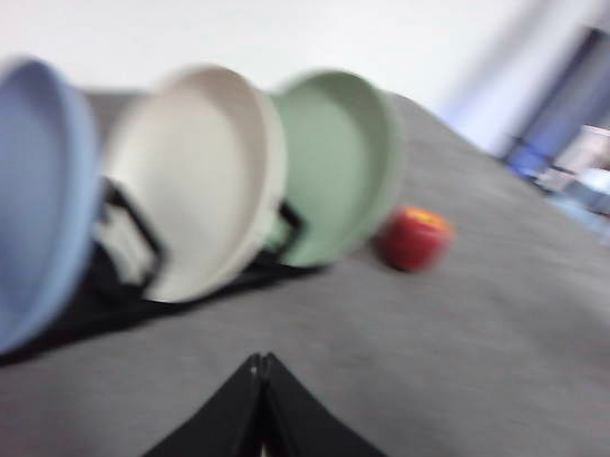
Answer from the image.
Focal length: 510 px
### Measured against the pale green plate at x=340, y=125, does the blue plate at x=16, y=200 sit left or right in the frame?
left

### Using the blue plate at x=16, y=200 as the origin, is the pale green plate at x=340, y=125 up or down along the image's vertical axis?
up

